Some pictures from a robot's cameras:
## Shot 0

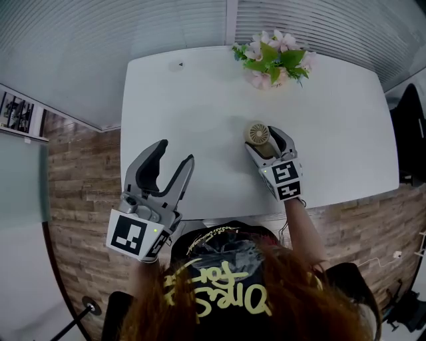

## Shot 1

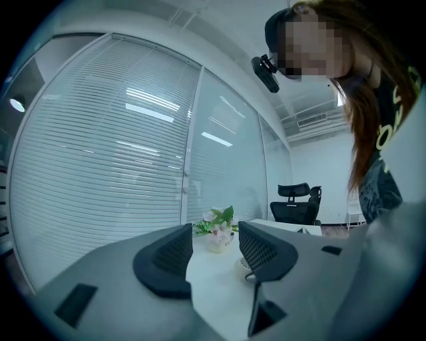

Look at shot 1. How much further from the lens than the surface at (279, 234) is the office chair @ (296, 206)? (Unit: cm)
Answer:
Seen from the camera, the office chair @ (296, 206) lies further off than the surface at (279, 234) by about 71.8 centimeters.
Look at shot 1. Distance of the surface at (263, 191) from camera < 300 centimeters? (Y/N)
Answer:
Y.
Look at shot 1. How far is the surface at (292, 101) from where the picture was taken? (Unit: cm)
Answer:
The estimated depth of the surface at (292, 101) from the camera is 190.8 centimeters.
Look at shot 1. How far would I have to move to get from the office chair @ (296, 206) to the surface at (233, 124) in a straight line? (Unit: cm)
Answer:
The office chair @ (296, 206) and the surface at (233, 124) sit about 101.8 centimeters from each other.
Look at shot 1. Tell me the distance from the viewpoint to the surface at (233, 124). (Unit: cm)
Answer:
The surface at (233, 124) lies at roughly 94.6 centimeters from the camera.
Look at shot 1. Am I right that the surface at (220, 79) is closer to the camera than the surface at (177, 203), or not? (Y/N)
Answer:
N.
